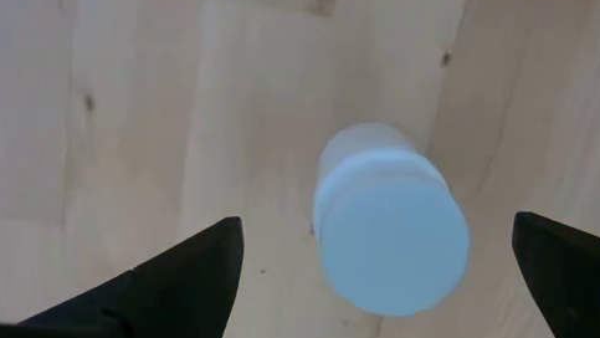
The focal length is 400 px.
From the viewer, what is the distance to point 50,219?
0.178m

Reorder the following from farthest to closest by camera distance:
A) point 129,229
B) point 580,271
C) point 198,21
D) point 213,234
point 129,229
point 198,21
point 213,234
point 580,271

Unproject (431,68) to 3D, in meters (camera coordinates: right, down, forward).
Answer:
(0.051, -0.039, 0.150)

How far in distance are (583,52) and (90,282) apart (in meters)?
0.225

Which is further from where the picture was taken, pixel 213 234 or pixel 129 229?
pixel 129 229

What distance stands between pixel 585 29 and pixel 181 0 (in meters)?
0.153

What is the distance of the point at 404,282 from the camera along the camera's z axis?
0.096 m

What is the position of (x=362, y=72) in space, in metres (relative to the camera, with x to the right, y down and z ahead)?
(0.024, -0.037, 0.152)

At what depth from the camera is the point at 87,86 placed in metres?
0.162

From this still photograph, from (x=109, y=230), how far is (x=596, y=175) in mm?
205

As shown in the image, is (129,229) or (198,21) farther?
(129,229)

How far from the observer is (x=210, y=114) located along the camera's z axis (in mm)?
161

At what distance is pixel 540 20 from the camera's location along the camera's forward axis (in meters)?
0.142

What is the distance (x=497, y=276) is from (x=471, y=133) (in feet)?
0.215

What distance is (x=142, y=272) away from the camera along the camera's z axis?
0.077m

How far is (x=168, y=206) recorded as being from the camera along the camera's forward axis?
17.3cm

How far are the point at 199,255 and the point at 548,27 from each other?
14.7 cm

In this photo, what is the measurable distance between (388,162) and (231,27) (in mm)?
86

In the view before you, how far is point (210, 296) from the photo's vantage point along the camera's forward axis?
88 mm

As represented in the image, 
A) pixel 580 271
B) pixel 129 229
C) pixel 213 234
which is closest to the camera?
pixel 580 271

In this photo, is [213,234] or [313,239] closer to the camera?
[213,234]

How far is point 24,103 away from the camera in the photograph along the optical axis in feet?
0.544

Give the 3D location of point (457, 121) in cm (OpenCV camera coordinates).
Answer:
(6.3, -1.9, 15.4)
